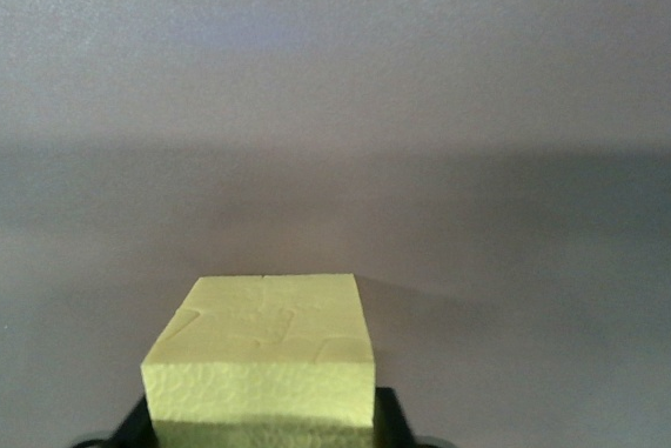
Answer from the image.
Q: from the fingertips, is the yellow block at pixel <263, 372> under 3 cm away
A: No
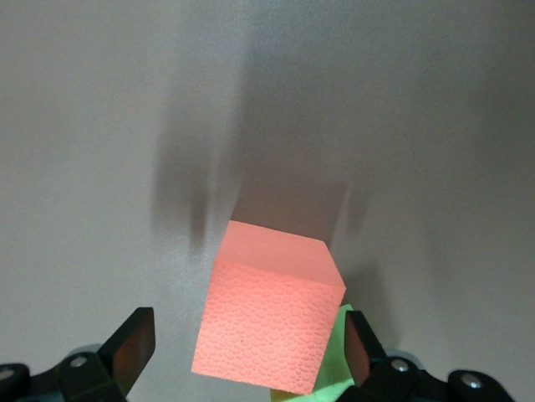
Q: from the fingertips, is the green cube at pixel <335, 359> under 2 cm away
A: No
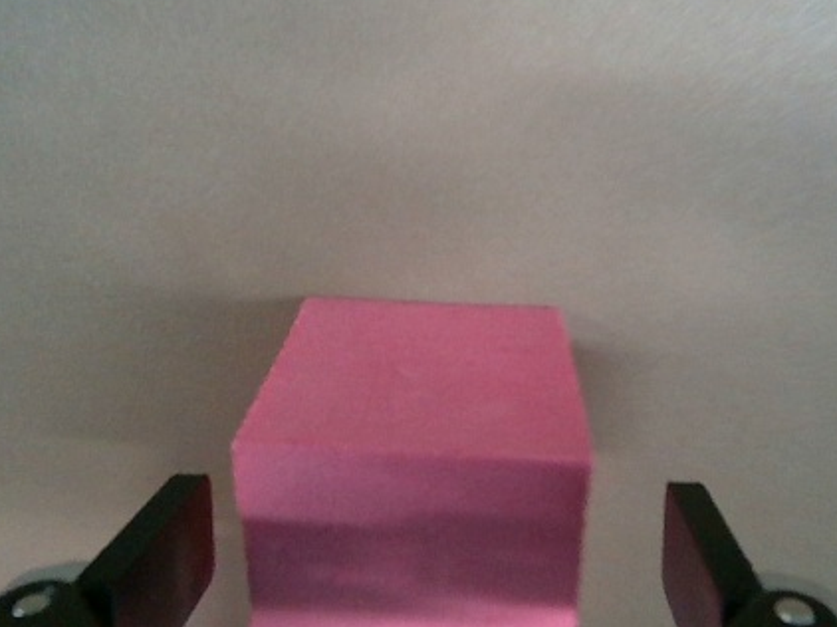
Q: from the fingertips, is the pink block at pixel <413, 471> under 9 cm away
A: Yes
